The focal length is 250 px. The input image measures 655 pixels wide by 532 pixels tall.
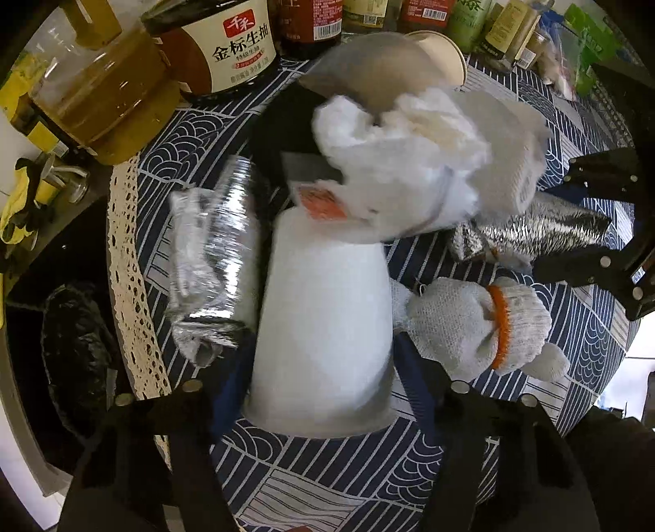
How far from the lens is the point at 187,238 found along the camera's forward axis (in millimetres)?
109

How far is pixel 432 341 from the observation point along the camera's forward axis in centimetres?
12.0

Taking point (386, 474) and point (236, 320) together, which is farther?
point (386, 474)

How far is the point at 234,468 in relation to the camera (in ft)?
0.429

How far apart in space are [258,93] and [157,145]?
0.102 metres

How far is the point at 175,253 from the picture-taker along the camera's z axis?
0.109 meters

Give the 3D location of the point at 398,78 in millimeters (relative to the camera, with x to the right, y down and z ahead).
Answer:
(49, -136, 133)

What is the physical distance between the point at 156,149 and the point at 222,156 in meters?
0.077

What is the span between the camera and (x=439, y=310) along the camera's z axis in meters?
0.122

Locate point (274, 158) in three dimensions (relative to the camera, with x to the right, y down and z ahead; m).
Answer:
(-0.028, -0.060, 0.122)

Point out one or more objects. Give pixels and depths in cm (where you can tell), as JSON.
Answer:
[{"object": "orange band", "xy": [502, 327]}, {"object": "white plastic cup", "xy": [323, 327], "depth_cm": 8.8}, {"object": "crumpled silver wrapper", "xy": [213, 253], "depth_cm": 10.9}, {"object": "oil bottle", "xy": [102, 94]}, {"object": "blue patterned tablecloth", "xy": [328, 482], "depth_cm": 13.0}, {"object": "soy sauce bottle", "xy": [229, 44]}]

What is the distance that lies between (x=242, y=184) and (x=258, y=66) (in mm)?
134

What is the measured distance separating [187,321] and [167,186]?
12.2 cm

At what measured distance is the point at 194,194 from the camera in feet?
0.373

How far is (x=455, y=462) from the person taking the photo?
0.139ft

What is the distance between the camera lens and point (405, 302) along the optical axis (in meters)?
0.136

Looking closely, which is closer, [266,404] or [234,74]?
[266,404]
